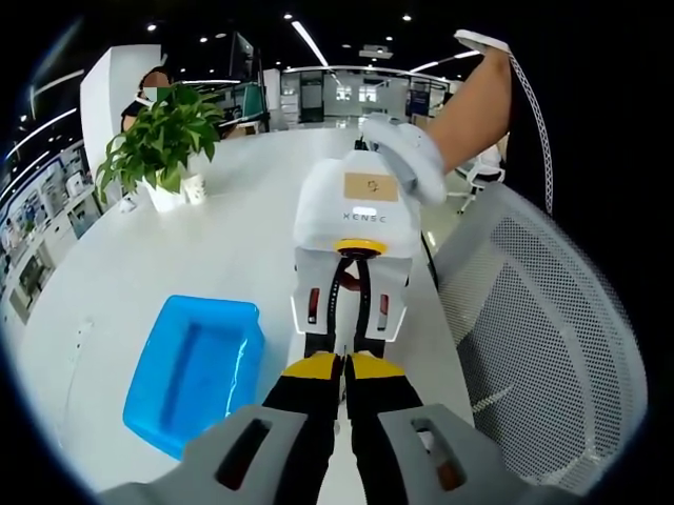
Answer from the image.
Between point <344, 308> and point <394, 122>, the one closer to the camera is point <394, 122>.
Measured in 3D, the distance from point <344, 308> to point <292, 71> is 258 inches.
The photo places point <281, 222> at a depth of 16 inches.
Between point <292, 71> and point <495, 352>, the one that comes first in depth is point <495, 352>.
The direct distance between point <495, 352> and point <281, 222> works out to 16 inches.
Along the camera's viewing axis, point <200, 261> is 13 inches out.
